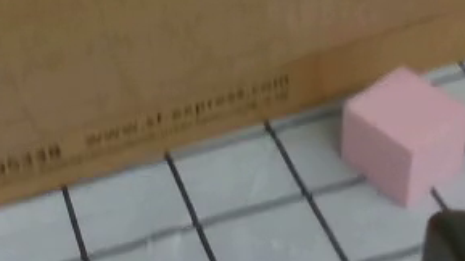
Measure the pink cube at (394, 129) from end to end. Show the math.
True size ≈ 5.5 cm
Edges: (349, 100), (458, 171)
Apparent size = √((458 − 349)² + (171 − 100)²) = 130 px
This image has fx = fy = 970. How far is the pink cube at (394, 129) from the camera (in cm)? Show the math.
Depth = focal length × true size / apparent size = 970 × 5.5 / 130 = 41.0 cm
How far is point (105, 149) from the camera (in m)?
0.414
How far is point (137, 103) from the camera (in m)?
0.401
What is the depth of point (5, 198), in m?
0.417
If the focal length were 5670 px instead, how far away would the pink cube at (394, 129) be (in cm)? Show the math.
Depth = focal length × true size / apparent size = 5670 × 5.5 / 130 = 239.9 cm
